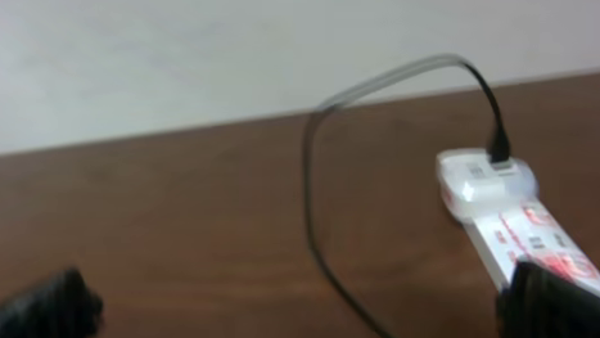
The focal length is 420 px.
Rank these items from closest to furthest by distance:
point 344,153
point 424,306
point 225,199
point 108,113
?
point 424,306, point 225,199, point 344,153, point 108,113

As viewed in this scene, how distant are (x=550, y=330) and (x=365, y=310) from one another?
25.4cm

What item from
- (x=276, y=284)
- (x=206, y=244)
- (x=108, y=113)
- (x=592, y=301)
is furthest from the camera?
(x=108, y=113)

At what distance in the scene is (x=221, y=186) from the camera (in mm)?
488

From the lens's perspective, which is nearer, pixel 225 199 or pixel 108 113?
pixel 225 199

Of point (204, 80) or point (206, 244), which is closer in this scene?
point (206, 244)

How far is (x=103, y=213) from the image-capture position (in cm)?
47.9

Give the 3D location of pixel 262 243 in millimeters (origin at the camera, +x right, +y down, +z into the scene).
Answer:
(-35, 70, 396)

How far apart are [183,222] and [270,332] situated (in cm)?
17.4

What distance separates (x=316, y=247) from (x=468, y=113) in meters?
0.289

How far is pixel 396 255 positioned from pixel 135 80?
1.469 feet

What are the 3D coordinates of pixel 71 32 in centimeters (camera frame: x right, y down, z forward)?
(-31.7, -18.9, 55.9)

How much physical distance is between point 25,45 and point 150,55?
0.180 metres

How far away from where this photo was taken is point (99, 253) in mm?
421

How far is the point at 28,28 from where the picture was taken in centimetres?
55.6

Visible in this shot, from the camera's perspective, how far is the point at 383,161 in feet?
1.564

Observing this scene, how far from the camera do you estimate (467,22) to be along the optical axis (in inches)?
21.62

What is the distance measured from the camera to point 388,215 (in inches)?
15.80

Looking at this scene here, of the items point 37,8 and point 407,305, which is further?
point 37,8

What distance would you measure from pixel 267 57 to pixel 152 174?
223 mm

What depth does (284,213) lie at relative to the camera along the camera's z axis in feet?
1.405

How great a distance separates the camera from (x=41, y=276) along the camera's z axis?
0.408 m

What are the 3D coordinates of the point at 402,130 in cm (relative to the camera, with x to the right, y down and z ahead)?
(12.8, -4.9, 52.4)
